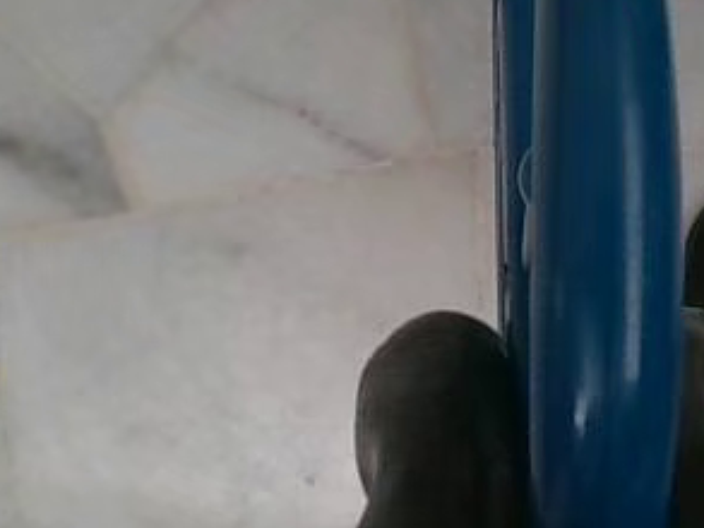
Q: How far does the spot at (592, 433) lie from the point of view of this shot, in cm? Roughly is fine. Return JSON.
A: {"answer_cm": 6}
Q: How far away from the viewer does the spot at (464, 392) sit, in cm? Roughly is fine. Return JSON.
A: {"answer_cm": 8}
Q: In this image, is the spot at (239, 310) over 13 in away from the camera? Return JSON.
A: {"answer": true}
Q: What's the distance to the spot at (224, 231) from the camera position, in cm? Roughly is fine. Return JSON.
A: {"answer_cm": 65}
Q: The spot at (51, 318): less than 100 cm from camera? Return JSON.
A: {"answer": true}
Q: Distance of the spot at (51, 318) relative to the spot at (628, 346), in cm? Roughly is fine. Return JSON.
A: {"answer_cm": 66}
